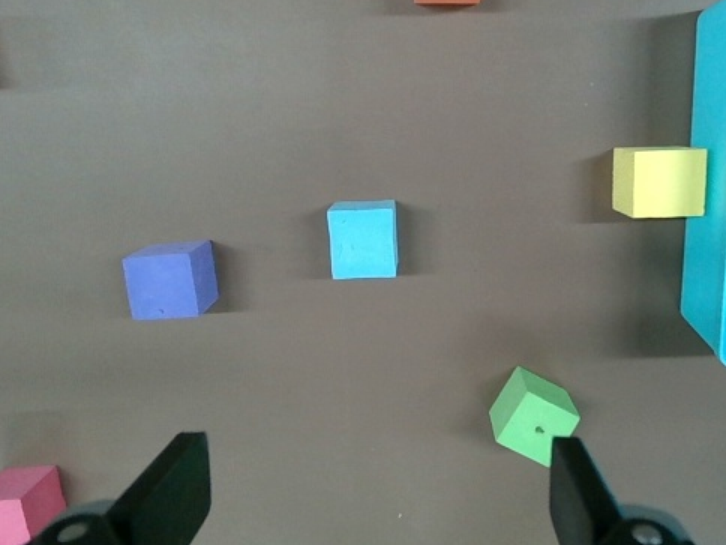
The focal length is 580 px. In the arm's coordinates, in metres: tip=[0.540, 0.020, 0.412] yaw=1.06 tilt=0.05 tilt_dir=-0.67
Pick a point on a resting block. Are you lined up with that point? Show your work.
Resting block: at (531, 412)
Spot straight below the gripper: (412, 227)
Offset right in the image ≈ 0.112 m
Offset up in the image ≈ -0.172 m
Image right, in the arm's axes = (cos(yaw), sin(yaw)) = (cos(1.06), sin(1.06)) = (0.489, 0.872)
Image up, in the arm's axes = (-sin(yaw), cos(yaw)) = (-0.872, 0.489)
Move = offset right × image right + offset up × image up = 0.112 × (0.489, 0.872) + (-0.172) × (-0.872, 0.489) = (0.205, 0.014) m
New position = tip + move = (0.540, 0.020) + (0.205, 0.014) = (0.745, 0.034) m
Length of the move = √(0.205² + 0.014²) = 0.205 m
Lined up (within 0.02 m)? 0.205 ≥ 0.02, so no
